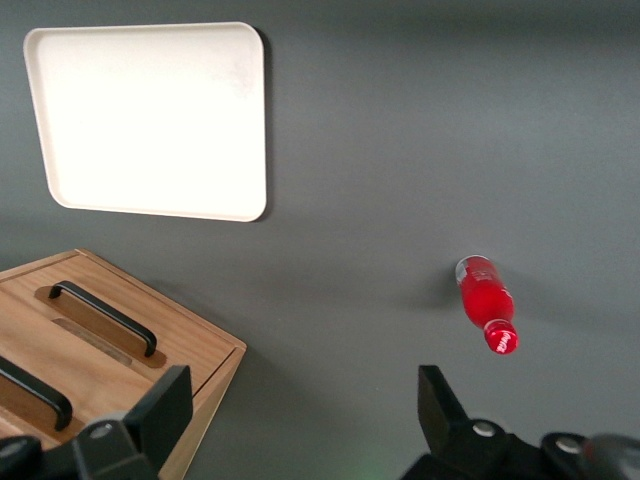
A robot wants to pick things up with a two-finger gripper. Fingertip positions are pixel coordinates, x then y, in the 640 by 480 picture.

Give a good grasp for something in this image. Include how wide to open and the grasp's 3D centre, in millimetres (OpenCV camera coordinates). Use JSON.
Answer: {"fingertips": [[472, 334], [521, 317]], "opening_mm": 50, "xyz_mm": [173, 87, 387]}

